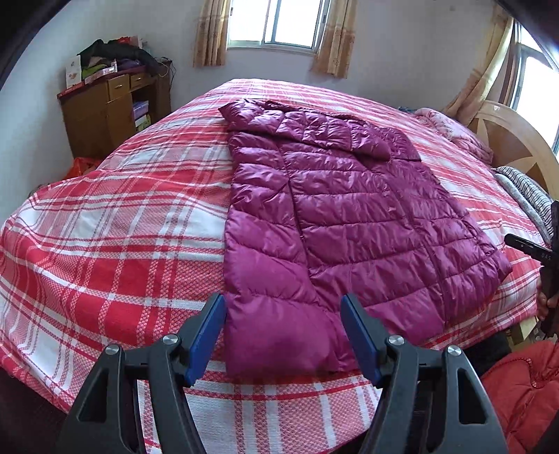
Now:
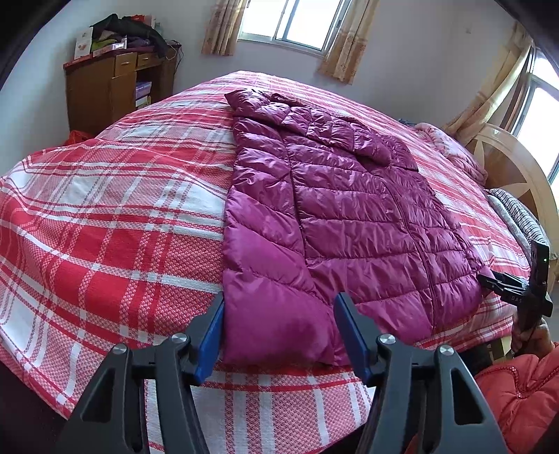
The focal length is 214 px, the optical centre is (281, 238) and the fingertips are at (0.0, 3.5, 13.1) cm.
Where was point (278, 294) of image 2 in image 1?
[277, 310]
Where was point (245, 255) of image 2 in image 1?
[244, 277]
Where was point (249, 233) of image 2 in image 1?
[248, 253]
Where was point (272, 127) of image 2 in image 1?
[267, 137]
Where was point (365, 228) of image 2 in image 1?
[367, 230]
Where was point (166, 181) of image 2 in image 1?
[168, 208]
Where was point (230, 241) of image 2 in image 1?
[229, 264]
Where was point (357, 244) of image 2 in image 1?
[361, 247]
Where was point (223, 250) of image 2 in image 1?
[224, 273]
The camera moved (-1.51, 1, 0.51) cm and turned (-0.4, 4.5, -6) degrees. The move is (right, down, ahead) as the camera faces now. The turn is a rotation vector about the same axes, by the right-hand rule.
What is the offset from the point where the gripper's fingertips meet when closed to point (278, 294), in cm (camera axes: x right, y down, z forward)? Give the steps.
Same point in image 1: (277, 310)
Lens distortion: small
With the camera's turn undone = (277, 310) rotated by (0.4, -4.5, 6) degrees = (253, 307)
Shift in x = 253 - 278 = -25 px
Pixels from centre = 253 - 281 = -28 px
Depth = (focal length * move right - pixels from centre * move ahead) / shift = (214 * (-1.51) - (-28) * 0.51) / (-25) = (-323.14 - (-14.28)) / (-25) = -308.86 / (-25) = 12.4 cm
Right of the camera = (x - centre x) * depth / focal length = (278 - 281) * 12.4 / 214 = -0.2 cm
Down from the camera = (y - centre y) * depth / focal length = (294 - 238) * 12.4 / 214 = 3.2 cm
Offset = (right, down, depth) - fingertips = (-0.2, 3.2, 12.4) - (0.0, 3.5, 13.1) = (-0.2, -0.3, -0.7) cm
Between the fingers? yes
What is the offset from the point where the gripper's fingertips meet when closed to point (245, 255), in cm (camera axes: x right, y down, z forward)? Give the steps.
Same point in image 1: (244, 277)
Lens distortion: small
With the camera's turn undone = (244, 277) rotated by (0.4, -4.5, 6) degrees = (223, 271)
Shift in x = 223 - 245 = -22 px
Pixels from centre = 223 - 281 = -58 px
Depth = (focal length * move right - pixels from centre * move ahead) / shift = (214 * (-1.51) - (-58) * 0.51) / (-22) = (-323.14 - (-29.58)) / (-22) = -293.56 / (-22) = 13.3 cm
Right of the camera = (x - centre x) * depth / focal length = (245 - 281) * 13.3 / 214 = -2.2 cm
Down from the camera = (y - centre y) * depth / focal length = (255 - 238) * 13.3 / 214 = 1.1 cm
Offset = (right, down, depth) - fingertips = (-2.2, 1.1, 13.3) - (0.0, 3.5, 13.1) = (-2.2, -2.4, 0.2) cm
Between the fingers? no
